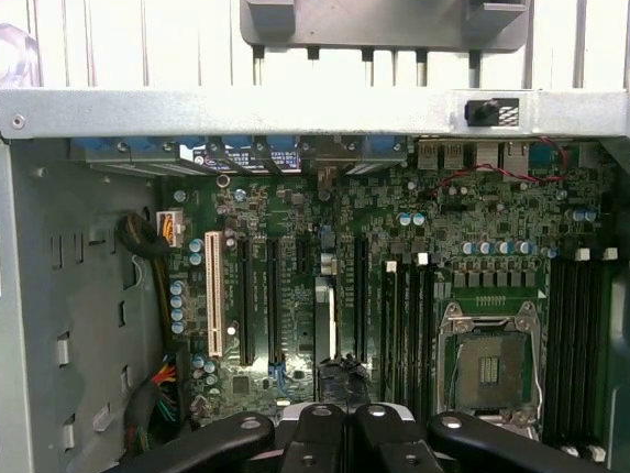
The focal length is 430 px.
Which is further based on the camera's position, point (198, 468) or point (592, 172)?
point (592, 172)

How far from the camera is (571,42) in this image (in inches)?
12.60

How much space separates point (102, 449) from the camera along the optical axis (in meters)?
0.219

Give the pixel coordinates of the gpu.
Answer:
(324, 332)

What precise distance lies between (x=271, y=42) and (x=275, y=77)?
0.079 ft

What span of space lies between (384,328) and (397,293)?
2.9 centimetres

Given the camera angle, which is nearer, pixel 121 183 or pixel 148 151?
pixel 148 151

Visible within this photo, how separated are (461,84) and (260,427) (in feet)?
0.975

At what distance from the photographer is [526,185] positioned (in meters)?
0.297

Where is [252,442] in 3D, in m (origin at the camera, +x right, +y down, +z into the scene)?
(-0.013, 0.044, 0.092)

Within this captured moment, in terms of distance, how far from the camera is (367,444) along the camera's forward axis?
95mm

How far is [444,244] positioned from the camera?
308 mm

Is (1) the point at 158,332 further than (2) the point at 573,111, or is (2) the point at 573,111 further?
(1) the point at 158,332

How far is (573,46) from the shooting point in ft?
1.051

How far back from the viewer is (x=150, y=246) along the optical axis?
24.7cm

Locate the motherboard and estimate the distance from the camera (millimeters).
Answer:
[409,261], 290 millimeters

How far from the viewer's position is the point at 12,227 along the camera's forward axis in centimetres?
15.8

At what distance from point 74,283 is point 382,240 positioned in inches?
7.59

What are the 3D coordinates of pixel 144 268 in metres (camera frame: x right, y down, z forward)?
(-0.105, 0.020, 0.266)
